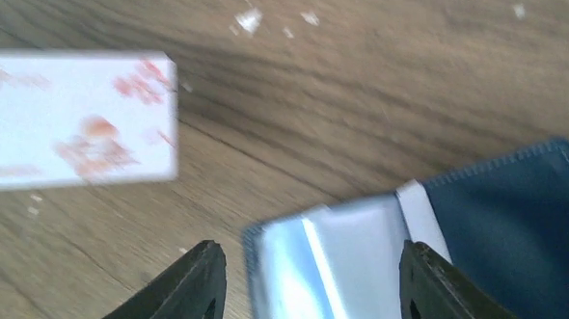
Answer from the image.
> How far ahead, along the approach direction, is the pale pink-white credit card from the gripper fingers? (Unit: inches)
2.5 inches
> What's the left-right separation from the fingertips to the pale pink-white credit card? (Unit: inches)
left 3.5 inches
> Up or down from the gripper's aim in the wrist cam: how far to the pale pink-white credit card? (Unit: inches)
up 0.5 inches
